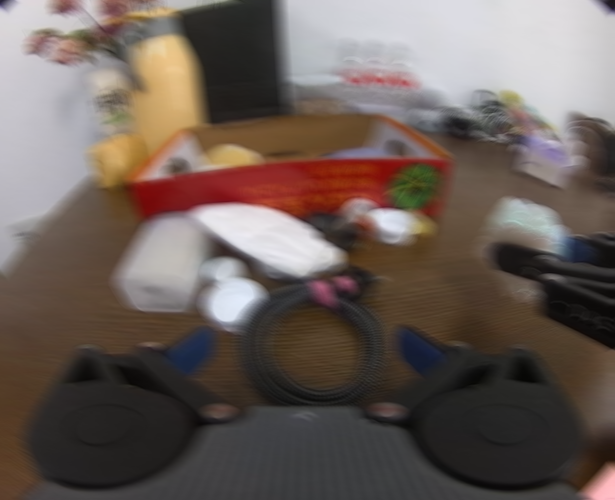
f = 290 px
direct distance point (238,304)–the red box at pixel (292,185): 124 millimeters
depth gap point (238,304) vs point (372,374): 41 millimeters
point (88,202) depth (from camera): 397 millimeters
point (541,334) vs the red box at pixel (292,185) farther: the red box at pixel (292,185)
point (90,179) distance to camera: 493 millimeters
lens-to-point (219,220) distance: 222 millimeters
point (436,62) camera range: 580 millimeters
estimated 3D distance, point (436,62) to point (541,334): 730 millimeters
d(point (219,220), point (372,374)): 161 millimeters
